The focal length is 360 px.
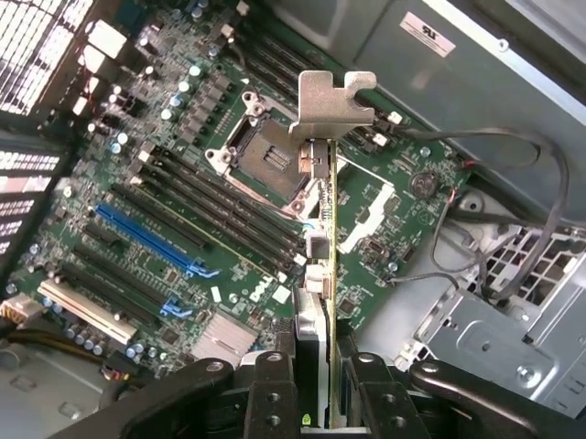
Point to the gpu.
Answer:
(322, 211)

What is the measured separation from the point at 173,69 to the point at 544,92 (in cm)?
25.4

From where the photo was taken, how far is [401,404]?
81 mm

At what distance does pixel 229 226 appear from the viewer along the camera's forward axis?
0.301 meters

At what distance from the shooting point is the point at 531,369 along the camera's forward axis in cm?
24.3

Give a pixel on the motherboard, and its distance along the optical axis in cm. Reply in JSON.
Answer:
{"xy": [183, 201], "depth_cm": 30.1}

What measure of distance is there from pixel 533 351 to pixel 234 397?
23.4 centimetres

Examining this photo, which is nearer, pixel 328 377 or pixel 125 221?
pixel 328 377

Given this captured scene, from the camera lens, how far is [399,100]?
0.942 ft

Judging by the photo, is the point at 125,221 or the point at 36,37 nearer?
the point at 36,37

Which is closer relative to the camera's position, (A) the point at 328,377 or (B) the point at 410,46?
(A) the point at 328,377

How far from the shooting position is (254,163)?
0.297 meters

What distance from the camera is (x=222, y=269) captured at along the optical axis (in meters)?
0.310

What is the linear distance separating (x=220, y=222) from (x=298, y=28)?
0.552 feet

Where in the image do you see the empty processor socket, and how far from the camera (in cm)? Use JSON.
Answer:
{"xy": [260, 151], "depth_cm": 29.6}

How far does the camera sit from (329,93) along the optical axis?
116 mm

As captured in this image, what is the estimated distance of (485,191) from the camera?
32.2 centimetres

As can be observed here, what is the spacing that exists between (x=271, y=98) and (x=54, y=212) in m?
0.206

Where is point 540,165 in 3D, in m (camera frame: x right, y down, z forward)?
(0.161, -0.038, 0.231)

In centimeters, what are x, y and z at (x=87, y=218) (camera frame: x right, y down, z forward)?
(-17.3, -0.5, 30.2)
